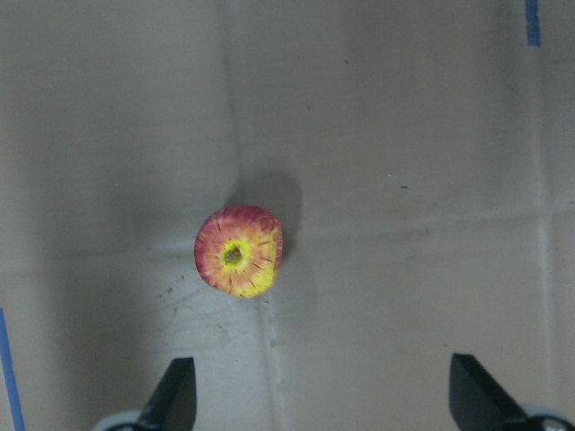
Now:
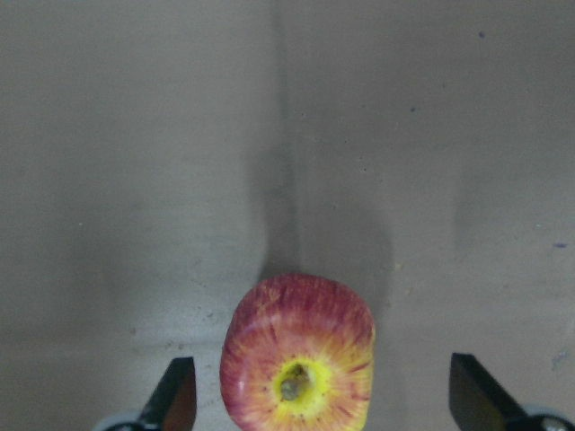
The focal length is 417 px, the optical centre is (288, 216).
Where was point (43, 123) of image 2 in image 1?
[94, 126]
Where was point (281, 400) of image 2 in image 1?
[225, 263]
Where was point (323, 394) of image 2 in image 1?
[246, 259]
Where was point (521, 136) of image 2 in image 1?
[375, 120]
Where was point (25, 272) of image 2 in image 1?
[85, 214]
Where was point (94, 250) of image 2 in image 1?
[125, 200]
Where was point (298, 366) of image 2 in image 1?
[235, 247]
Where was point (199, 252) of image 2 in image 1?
[186, 199]
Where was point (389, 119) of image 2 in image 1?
[295, 114]
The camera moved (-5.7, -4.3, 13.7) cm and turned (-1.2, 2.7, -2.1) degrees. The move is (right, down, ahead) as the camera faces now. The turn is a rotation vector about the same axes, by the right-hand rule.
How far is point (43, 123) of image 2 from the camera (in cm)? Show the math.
In image 1: (94, 126)
Lens distortion: small
Corrected for the turn = (94, 126) rotated by (1.2, -2.7, 2.1) degrees = (72, 107)
Shift in x = 72 - 43 = 29 px
Pixels from centre = 72 - 288 = -216 px
Depth = (focal length · move right - pixels from centre · move ahead) / shift = (417 · (-5.7) - (-216) · 13.7) / 29 = (-2376.9 - (-2959.2)) / 29 = 582.3 / 29 = 20.1 cm
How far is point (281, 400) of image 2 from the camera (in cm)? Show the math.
In image 1: (225, 263)
Lens distortion: small
Corrected for the turn = (225, 263) rotated by (1.2, -2.7, 2.1) degrees = (203, 252)
Shift in y = 252 - 400 = -148 px
Pixels from centre = 252 - 216 = 36 px
Depth = (focal length · move down - pixels from centre · move ahead) / shift = (417 · (-4.3) - 36 · 13.7) / (-148) = (-1793.1 - 493.2) / (-148) = -2286.3 / (-148) = 15.4 cm
